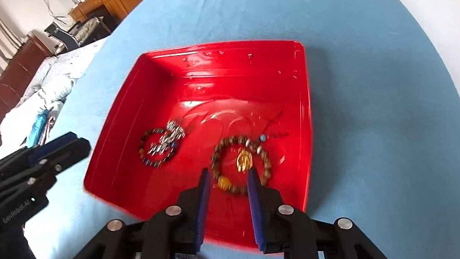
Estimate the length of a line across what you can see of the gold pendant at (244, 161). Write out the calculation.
Actual size ~ 2.9 cm
Endpoints: (244, 148), (244, 173)
Size in the image = 173 - 148 = 25 px
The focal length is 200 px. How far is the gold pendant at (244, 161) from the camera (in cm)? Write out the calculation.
Depth = focal length * actual size / size in the image = 200 * 2.9 / 25 = 23.2 cm
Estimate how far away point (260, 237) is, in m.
0.068
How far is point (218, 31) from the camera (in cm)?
37.2
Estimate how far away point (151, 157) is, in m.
0.258
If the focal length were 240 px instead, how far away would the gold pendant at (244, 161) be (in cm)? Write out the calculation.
Depth = focal length * actual size / size in the image = 240 * 2.9 / 25 = 27.8 cm
